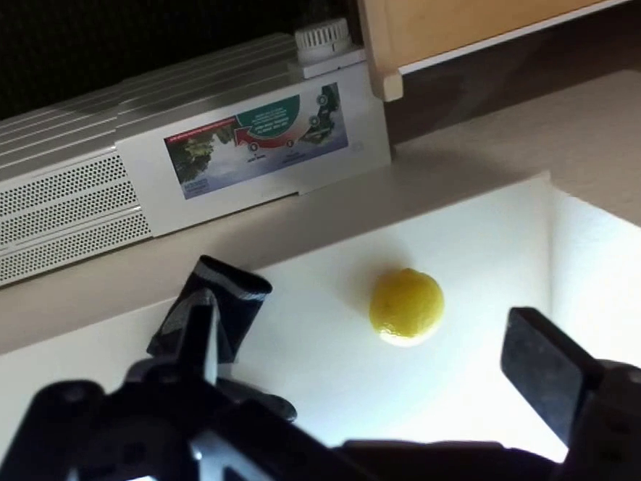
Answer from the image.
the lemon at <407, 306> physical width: 6.7 cm
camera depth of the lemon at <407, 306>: 46.9 cm
